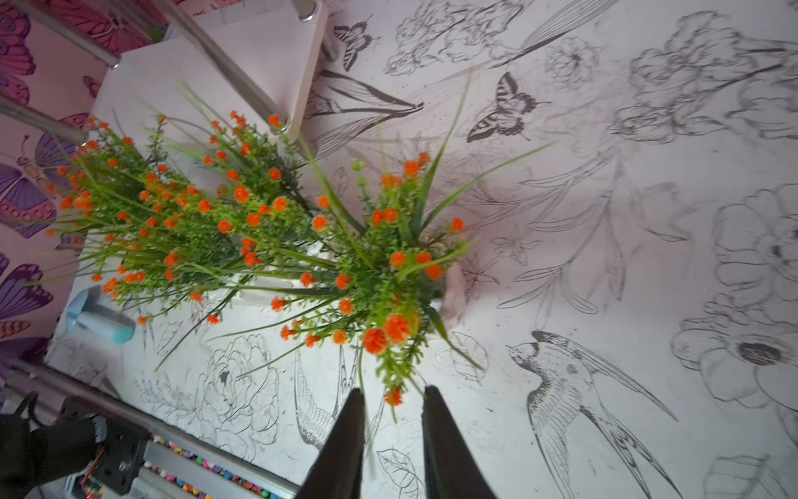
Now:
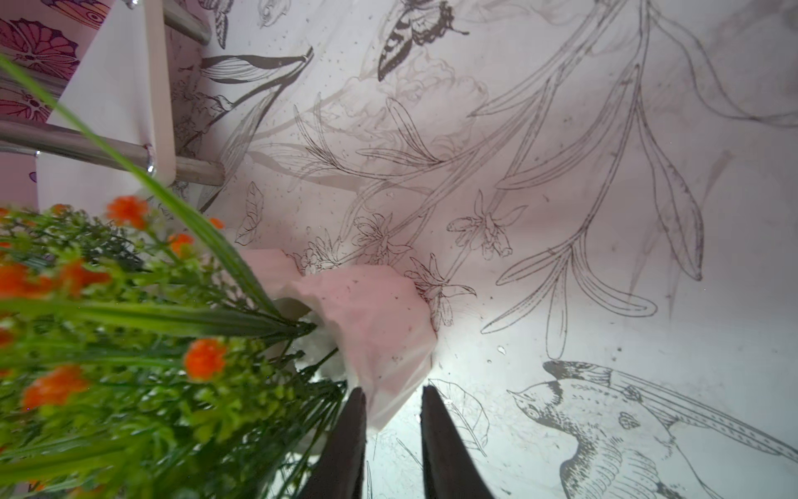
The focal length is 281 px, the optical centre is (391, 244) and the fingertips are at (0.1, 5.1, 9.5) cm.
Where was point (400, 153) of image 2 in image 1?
[470, 188]
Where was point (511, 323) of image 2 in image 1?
[517, 304]
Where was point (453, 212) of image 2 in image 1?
[497, 232]
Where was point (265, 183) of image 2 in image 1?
[355, 172]
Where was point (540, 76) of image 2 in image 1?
[563, 177]
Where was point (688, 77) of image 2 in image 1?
[631, 205]
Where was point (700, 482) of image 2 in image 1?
[602, 406]
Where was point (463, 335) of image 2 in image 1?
[484, 307]
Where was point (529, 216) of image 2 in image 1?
[542, 247]
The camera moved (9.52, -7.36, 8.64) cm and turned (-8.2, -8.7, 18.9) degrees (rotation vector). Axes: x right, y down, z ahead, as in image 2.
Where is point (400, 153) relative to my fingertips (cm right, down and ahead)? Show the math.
Match in image 1: (470, 188)
Lens distortion: small
Corrected for the turn = (470, 188) rotated by (8.2, 8.7, -18.9) degrees = (491, 108)
Disparity in x = 491 − 400 = 91 px
Pixels from centre = 491 − 391 = 100 px
Depth = (focal length × move right − pixels from centre × move ahead) / disparity = (281 × 9.52 − 100 × 8.64) / 91 = (2675.12 − 864) / 91 = 1811.12 / 91 = 19.9 cm
Right of the camera ≈ 0.7 cm
Down from the camera ≈ -6.1 cm
Offset = (right, down, depth) − fingertips = (0.7, -6.1, 19.9) − (0.1, 5.1, 9.5) = (0.6, -11.2, 10.4) cm
Is that point where the fingertips would close? no
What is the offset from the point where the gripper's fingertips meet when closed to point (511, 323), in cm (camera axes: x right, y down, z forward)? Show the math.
Match in image 1: (517, 304)
Lens distortion: small
Corrected for the turn = (517, 304) rotated by (8.2, 8.7, -18.9) degrees = (578, 213)
Disparity in y = 213 − 323 = -110 px
Pixels from centre = 213 − 244 = -31 px
Depth = (focal length × move down − pixels from centre × move ahead) / disparity = (281 × (-7.36) − (-31) × 8.64) / (-110) = (-2068.16 − (-267.84)) / (-110) = -1800.32 / (-110) = 16.4 cm
Right of the camera ≈ 7.0 cm
Down from the camera ≈ 4.3 cm
Offset = (right, down, depth) − fingertips = (7.0, 4.3, 16.4) − (0.1, 5.1, 9.5) = (6.9, -0.8, 6.9) cm
Is that point where the fingertips would close? no
